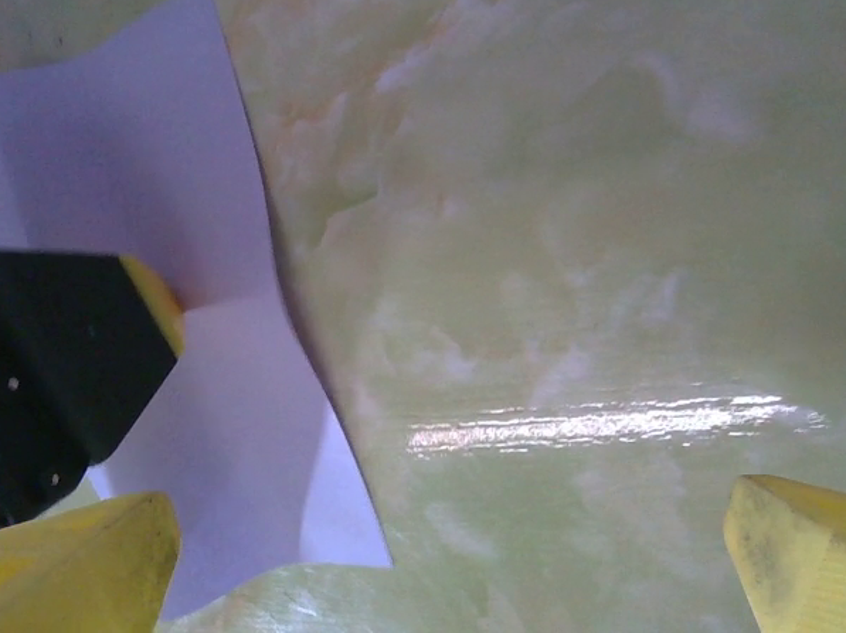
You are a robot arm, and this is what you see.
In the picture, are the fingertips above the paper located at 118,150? no
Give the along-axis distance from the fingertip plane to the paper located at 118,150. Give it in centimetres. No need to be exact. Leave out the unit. 13
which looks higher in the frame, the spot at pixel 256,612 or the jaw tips the jaw tips
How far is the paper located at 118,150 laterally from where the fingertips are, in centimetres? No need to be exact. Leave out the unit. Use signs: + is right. -11
